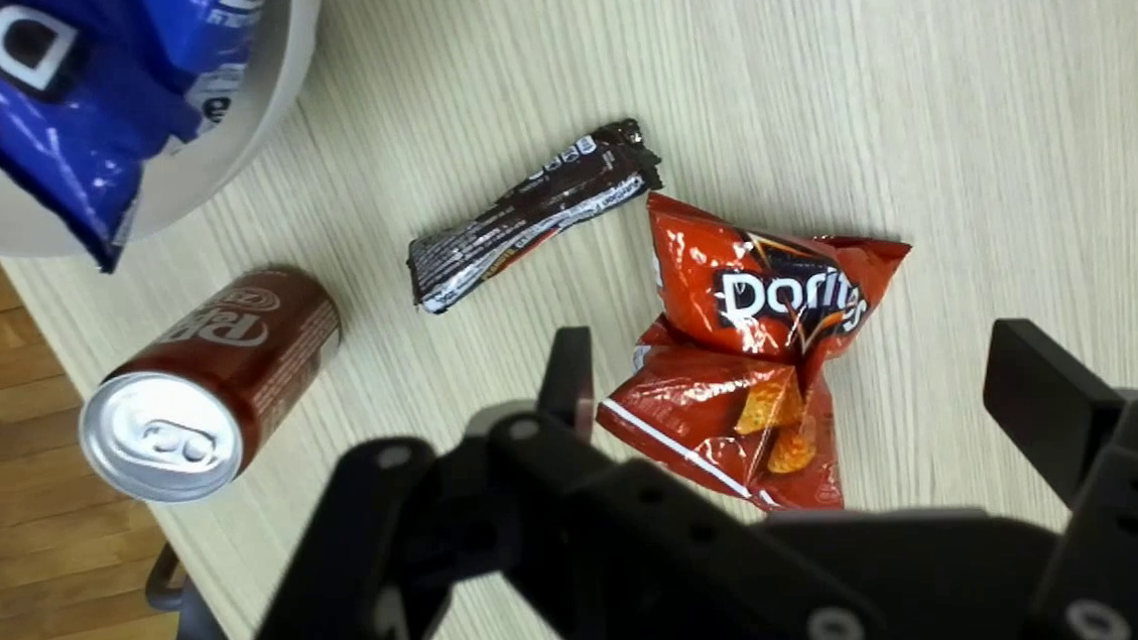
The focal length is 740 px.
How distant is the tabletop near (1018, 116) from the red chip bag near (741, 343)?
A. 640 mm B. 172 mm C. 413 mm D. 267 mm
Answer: B.
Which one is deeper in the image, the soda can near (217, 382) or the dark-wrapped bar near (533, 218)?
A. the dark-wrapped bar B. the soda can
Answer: A.
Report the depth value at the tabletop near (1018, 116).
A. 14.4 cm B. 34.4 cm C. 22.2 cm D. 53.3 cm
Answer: B.
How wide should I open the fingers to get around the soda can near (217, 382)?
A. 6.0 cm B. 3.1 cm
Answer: A.
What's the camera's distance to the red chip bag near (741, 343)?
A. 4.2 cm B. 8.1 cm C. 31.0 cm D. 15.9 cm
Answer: C.
